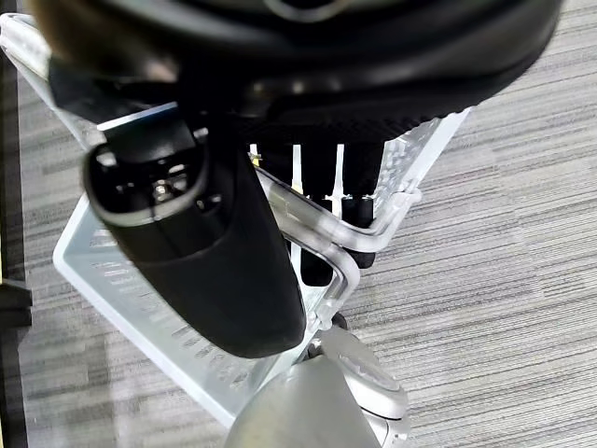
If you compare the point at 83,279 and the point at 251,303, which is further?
the point at 83,279

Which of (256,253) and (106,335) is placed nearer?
(256,253)

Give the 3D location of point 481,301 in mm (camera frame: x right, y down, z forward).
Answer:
(391, 148, 599)

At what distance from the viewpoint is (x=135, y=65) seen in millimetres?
45

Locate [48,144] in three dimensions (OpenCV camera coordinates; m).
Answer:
(-0.661, -0.234, 0.746)

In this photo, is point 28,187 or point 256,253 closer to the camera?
point 256,253

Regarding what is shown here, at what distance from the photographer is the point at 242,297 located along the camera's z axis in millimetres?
67

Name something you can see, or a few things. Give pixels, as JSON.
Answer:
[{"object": "handle", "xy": [317, 225]}]

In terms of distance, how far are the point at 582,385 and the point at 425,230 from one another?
0.434 m

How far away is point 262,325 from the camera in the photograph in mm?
75

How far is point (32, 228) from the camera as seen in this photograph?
0.708 m

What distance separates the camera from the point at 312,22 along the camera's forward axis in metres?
0.044

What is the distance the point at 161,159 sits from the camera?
0.054 m

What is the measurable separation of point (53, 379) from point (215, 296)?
33.79 inches

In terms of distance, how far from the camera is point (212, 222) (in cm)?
5.3

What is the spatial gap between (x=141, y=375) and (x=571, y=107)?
3.828ft

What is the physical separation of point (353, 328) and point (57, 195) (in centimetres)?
80.2

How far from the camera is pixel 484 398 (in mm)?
568
